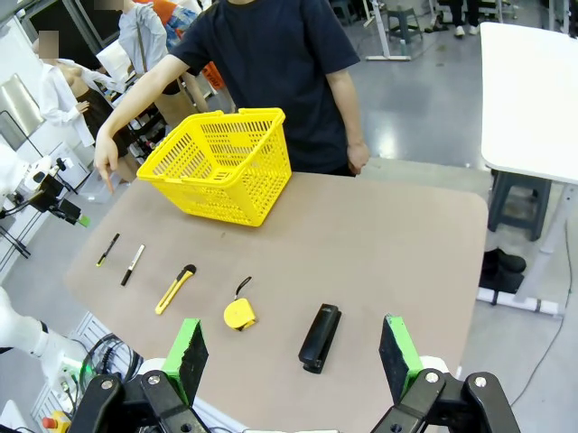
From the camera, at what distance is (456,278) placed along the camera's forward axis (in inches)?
21.13

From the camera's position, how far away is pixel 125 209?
1.068m

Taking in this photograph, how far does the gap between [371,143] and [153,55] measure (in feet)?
5.397

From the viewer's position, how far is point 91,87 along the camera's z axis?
2.104m

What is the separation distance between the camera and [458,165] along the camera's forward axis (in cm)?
193.2

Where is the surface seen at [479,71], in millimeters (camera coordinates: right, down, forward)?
(1828, -1490, 2519)

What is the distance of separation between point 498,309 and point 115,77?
341.3 centimetres

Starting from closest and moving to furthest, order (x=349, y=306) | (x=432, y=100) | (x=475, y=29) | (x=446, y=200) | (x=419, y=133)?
1. (x=349, y=306)
2. (x=446, y=200)
3. (x=419, y=133)
4. (x=432, y=100)
5. (x=475, y=29)

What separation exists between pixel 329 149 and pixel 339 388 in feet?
2.392

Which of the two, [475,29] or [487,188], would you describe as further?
[475,29]

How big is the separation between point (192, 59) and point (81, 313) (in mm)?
2198

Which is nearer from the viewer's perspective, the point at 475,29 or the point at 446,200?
the point at 446,200

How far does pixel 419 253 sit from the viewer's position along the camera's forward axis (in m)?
0.596

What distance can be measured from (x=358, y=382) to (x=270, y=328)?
201 mm

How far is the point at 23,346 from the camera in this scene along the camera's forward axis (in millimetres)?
657

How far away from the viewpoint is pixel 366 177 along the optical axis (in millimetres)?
2133

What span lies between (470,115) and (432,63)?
1.027 meters

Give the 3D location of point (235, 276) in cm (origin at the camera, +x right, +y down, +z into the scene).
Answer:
(-11.9, 11.1, 71.3)

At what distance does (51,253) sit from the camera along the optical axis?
9.701 ft

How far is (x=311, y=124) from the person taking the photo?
946 mm

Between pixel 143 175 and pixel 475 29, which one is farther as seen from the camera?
pixel 475 29

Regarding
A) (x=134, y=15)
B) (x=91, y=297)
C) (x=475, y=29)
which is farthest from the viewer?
(x=475, y=29)

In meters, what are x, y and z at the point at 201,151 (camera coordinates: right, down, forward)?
(-0.260, -0.226, 0.939)
